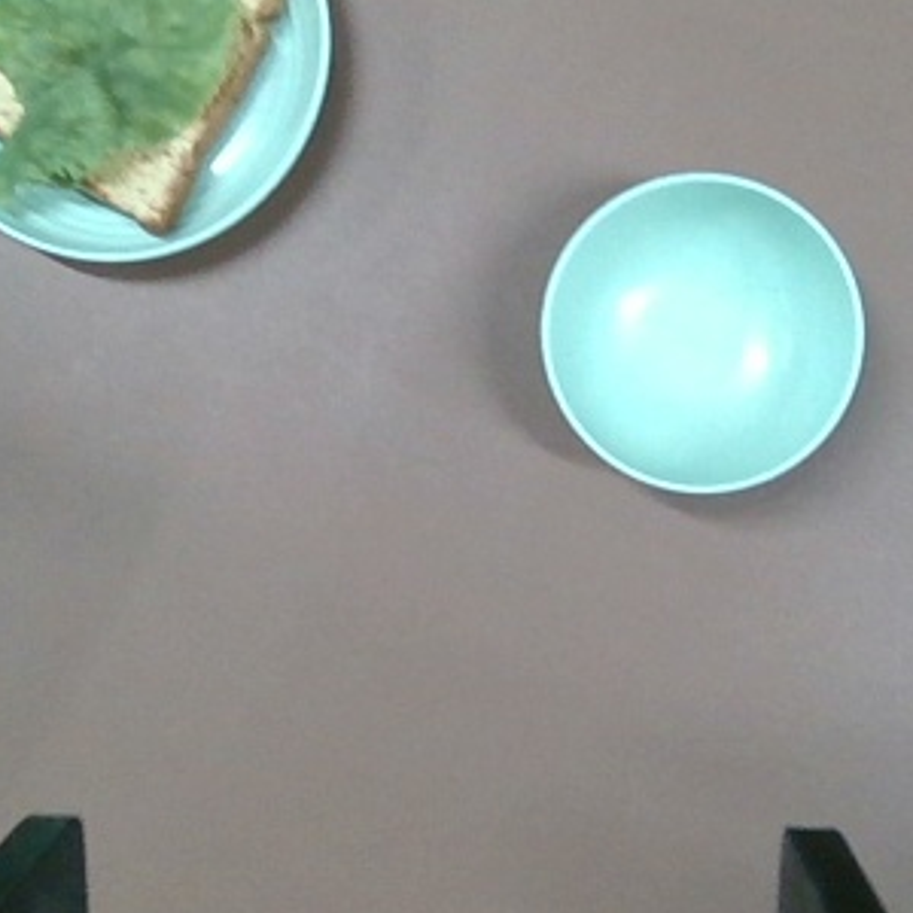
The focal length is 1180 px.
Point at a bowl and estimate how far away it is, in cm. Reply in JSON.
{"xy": [704, 311], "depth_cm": 53.9}
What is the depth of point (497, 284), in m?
0.56
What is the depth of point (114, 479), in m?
0.56
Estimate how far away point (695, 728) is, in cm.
54.7
